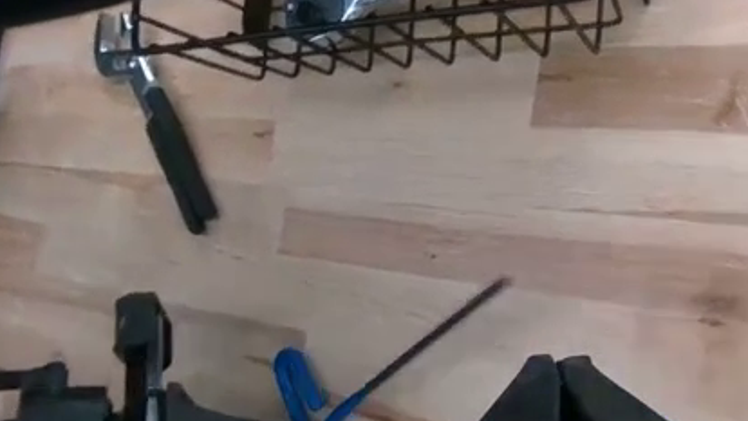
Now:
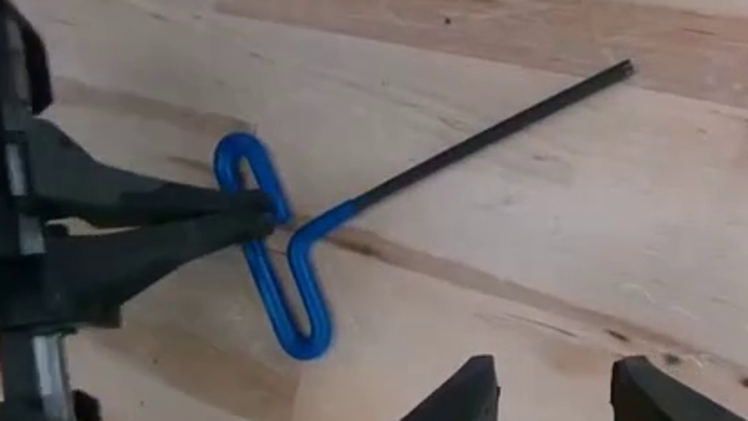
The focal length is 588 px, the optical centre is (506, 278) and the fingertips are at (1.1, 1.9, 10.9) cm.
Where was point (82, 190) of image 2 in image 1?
out of view
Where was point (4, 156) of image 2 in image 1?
[146, 405]
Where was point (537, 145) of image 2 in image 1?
[498, 335]
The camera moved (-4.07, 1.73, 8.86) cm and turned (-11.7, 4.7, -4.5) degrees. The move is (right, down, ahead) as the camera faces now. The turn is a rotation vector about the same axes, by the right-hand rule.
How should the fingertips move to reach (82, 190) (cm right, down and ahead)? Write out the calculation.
In image 1: out of view, so can't triangulate
Depth by eye ≈ 20.7 cm
Right of the camera ≈ -15.2 cm
Down from the camera ≈ -3.1 cm
From the fingertips = (right, down, depth) - fingertips = (-15.2, -3.1, 20.7) - (1.1, 1.9, 10.9) = (-16.3, -5.0, 9.8) cm
Is that point where the fingertips would close? no
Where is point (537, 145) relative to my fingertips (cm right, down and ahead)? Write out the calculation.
In image 1: (498, 335)
Lens distortion: small
With the camera's turn undone = (498, 335) rotated by (11.7, -4.7, 4.5) degrees = (450, 212)
Parallax in x = 450 - 537 = -87 px
Pixels from centre = 450 - 506 = -56 px
Depth = (focal length * move right - pixels from centre * move ahead) / parallax = (588 * (-4.07) - (-56) * 8.86) / (-87) = (-2393.16 - (-496.16)) / (-87) = -1897 / (-87) = 21.8 cm
Right of the camera = (x - centre x) * depth / focal length = (537 - 506) * 21.8 / 588 = 1.1 cm
Down from the camera = (y - centre y) * depth / focal length = (145 - 278) * 21.8 / 588 = -4.9 cm
From the fingertips = (right, down, depth) - fingertips = (1.1, -4.9, 21.8) - (1.1, 1.9, 10.9) = (0.0, -6.8, 10.9) cm
Is that point where the fingertips would close? no
